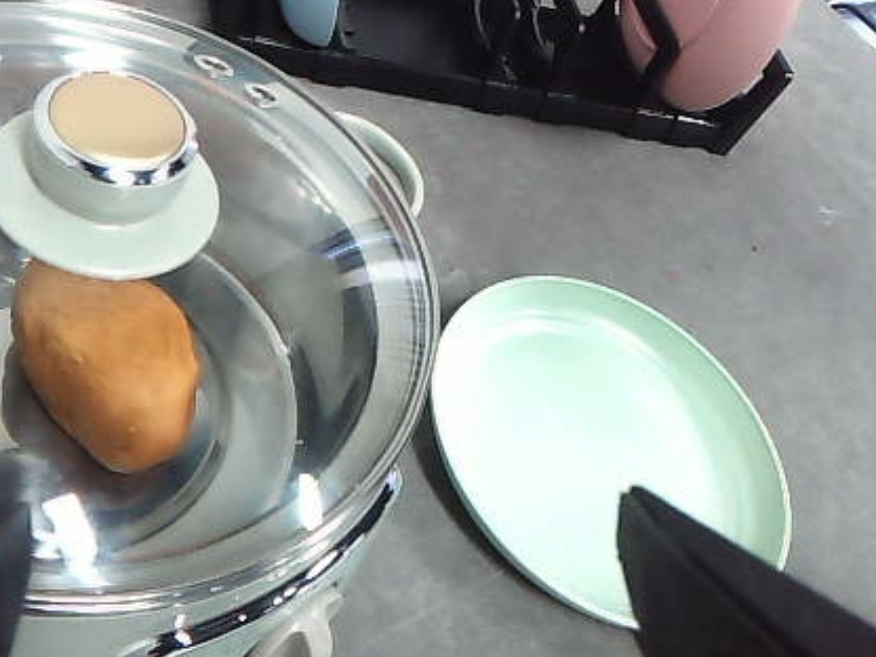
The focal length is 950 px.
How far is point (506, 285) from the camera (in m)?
0.541
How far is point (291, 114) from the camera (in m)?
0.386
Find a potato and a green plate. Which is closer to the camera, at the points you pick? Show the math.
Potato: pixel (108, 356), depth ≈ 33.5 cm
Green plate: pixel (575, 399), depth ≈ 54.1 cm
Comparison: 33.5 < 54.1
Closer: potato
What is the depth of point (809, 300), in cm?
66.6
